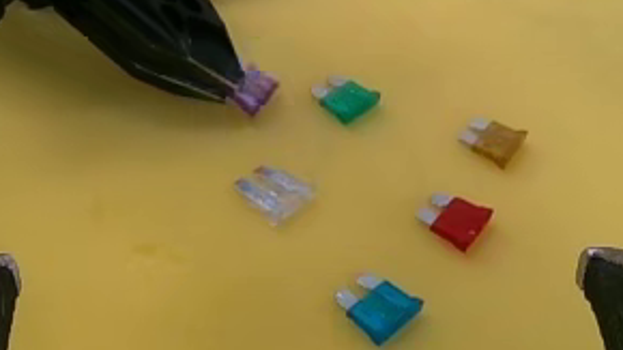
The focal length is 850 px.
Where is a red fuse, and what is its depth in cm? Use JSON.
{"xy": [456, 220], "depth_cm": 26.1}
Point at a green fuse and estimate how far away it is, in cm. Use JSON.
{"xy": [342, 95], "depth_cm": 29.5}
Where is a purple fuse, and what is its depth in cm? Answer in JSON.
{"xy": [256, 89], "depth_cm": 28.8}
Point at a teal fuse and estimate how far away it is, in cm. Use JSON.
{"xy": [385, 305], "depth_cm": 23.1}
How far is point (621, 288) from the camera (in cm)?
9.6
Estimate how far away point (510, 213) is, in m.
0.27
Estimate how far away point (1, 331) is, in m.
0.10
